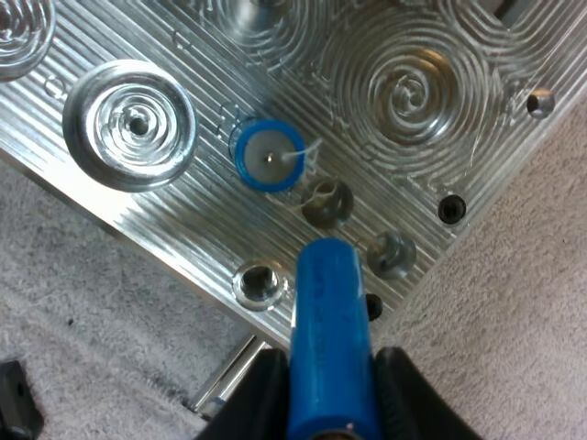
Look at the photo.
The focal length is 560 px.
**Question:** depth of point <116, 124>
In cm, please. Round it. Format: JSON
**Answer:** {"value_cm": 18}

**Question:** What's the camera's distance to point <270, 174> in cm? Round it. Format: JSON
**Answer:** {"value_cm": 14}

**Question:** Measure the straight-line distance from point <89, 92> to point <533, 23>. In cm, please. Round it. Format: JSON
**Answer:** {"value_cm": 15}

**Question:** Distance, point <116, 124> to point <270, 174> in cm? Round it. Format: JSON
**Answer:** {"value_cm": 7}

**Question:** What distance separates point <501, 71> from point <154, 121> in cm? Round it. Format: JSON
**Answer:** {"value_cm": 12}

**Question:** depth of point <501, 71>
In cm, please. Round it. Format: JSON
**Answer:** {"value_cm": 20}

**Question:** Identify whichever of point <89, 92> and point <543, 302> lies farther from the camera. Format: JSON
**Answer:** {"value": "point <543, 302>"}

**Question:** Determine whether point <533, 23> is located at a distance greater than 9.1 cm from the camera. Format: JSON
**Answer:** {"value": true}

